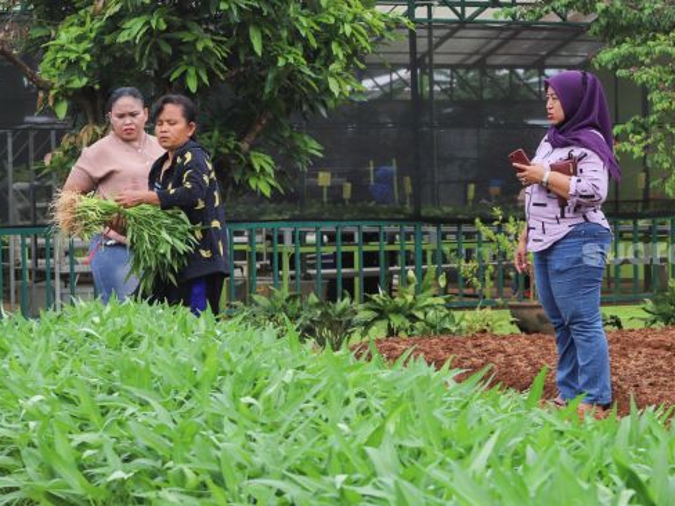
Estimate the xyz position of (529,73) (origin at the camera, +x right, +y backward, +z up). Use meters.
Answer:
(1.97, -23.89, 1.84)

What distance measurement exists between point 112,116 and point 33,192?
6927 mm

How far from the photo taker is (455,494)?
3.26 m

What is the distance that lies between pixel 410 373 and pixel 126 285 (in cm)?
603

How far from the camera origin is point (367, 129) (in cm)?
2261

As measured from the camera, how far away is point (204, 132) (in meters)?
16.7

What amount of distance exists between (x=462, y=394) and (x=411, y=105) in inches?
694

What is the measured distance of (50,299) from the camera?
17010mm

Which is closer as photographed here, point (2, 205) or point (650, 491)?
point (650, 491)

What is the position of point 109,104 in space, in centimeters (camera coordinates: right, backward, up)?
(-118, -1202, 77)

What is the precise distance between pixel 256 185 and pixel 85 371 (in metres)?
10.7

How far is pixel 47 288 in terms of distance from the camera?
16211mm

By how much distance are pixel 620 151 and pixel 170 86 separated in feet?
32.2

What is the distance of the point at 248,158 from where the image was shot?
16.7m

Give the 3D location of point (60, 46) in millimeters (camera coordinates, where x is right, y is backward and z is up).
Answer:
(-1869, -15678, 1394)

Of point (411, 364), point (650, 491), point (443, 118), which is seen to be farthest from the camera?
point (443, 118)

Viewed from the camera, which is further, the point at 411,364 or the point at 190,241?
the point at 190,241

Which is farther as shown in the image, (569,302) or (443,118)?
(443,118)

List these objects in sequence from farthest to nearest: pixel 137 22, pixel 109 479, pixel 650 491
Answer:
pixel 137 22, pixel 109 479, pixel 650 491

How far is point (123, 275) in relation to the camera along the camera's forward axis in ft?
37.5

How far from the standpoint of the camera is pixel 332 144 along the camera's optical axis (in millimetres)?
22560

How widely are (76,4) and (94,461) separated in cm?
1201

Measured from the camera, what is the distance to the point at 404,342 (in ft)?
47.3
